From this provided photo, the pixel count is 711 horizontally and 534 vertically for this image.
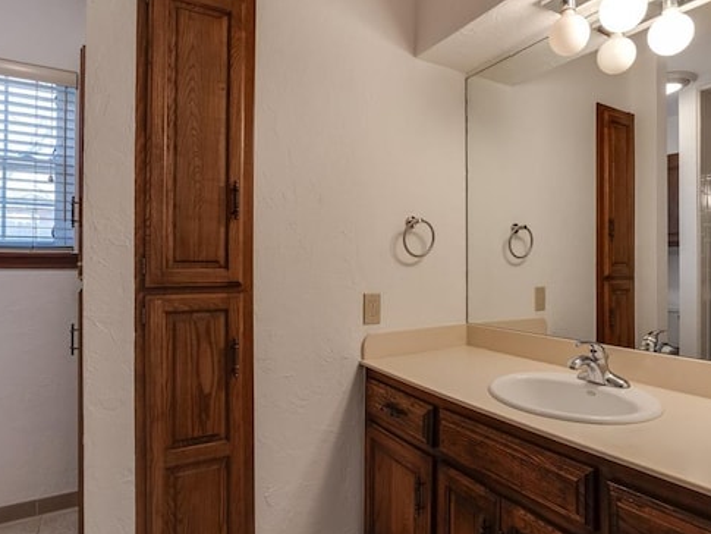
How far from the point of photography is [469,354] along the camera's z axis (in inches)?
76.5

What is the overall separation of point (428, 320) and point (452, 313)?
0.45 ft

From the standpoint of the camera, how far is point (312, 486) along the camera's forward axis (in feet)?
5.88

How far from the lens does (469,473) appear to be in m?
1.32

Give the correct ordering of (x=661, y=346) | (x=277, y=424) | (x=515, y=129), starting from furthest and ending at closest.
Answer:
(x=515, y=129) → (x=277, y=424) → (x=661, y=346)

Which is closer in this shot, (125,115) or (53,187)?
(125,115)

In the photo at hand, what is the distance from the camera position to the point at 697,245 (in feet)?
4.46

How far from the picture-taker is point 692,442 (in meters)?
0.97

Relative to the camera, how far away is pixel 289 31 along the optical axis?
68.2 inches

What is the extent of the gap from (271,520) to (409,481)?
0.54m

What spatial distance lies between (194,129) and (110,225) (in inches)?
15.8

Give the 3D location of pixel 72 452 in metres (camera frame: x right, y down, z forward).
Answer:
(-1.39, 0.91, 2.35)

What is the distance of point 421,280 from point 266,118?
36.3 inches

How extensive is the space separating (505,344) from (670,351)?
2.11ft

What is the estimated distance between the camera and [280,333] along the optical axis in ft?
5.65

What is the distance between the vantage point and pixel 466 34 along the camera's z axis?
5.83 ft

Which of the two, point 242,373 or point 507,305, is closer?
point 242,373

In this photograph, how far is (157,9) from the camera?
1492 millimetres

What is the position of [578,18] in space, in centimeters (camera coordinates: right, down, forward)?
(74, -82, 147)

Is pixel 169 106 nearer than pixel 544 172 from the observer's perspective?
Yes

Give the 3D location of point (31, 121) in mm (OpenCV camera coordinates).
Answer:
(-1572, -711, 2328)

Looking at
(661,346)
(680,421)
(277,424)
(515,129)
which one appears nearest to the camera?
(680,421)

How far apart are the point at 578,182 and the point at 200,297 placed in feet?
4.86
